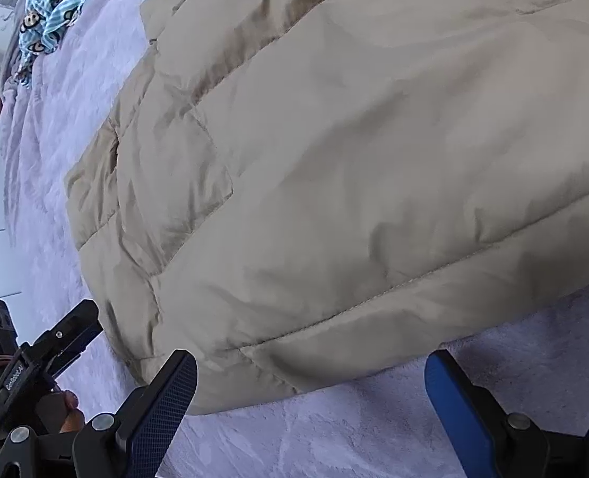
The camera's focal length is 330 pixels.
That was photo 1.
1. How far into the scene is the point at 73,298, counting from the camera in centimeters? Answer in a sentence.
That's 43.4 centimeters.
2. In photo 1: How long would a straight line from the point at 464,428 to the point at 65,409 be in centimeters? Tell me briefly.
24.7 centimeters or so.
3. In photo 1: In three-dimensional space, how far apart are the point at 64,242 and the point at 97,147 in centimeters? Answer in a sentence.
I get 23.6 centimeters.
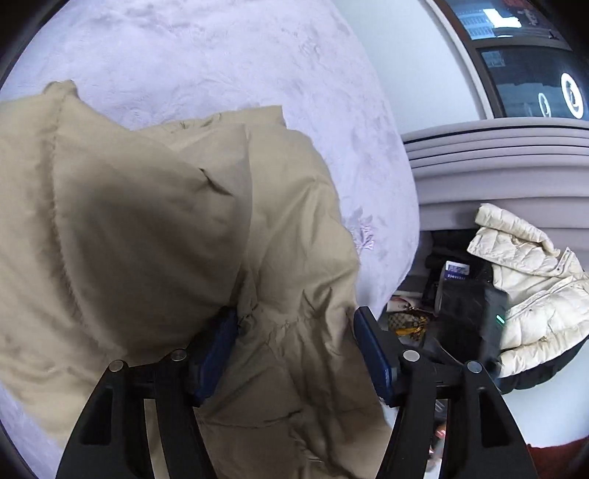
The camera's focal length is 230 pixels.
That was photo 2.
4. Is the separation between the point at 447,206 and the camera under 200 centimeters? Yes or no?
yes
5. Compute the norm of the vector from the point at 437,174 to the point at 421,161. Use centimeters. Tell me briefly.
Around 8.4 centimeters, point to point.
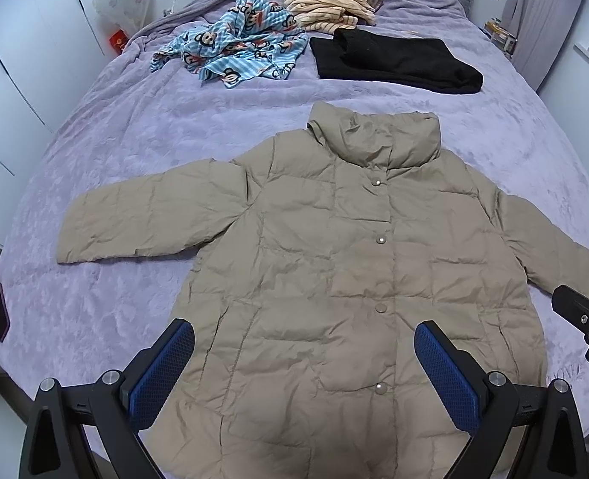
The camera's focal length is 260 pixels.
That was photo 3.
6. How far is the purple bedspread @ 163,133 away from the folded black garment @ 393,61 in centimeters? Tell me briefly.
~61.2 centimeters
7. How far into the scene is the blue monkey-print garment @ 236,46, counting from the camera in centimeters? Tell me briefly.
Approximately 59.7 centimeters.
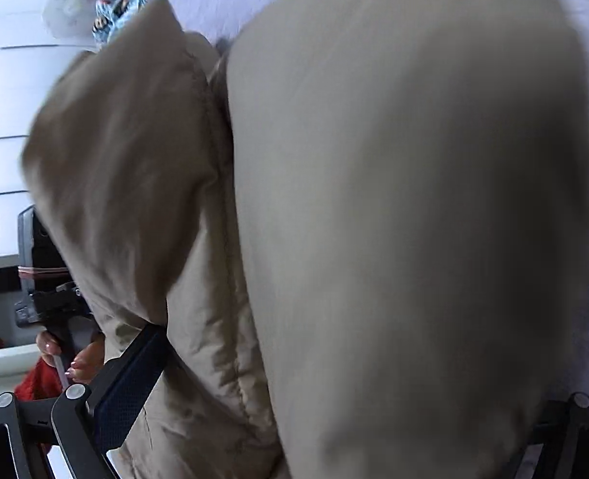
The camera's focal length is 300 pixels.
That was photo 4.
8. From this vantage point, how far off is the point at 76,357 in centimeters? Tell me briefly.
About 18.6 centimeters.
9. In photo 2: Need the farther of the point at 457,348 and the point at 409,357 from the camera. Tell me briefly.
Looks like the point at 457,348.
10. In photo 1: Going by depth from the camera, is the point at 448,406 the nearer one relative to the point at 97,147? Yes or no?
yes
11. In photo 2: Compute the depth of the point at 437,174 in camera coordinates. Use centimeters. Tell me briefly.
Roughly 74.0 centimeters from the viewpoint.
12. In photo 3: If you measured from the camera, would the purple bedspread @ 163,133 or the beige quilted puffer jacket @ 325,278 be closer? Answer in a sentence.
The beige quilted puffer jacket is nearer the lens.
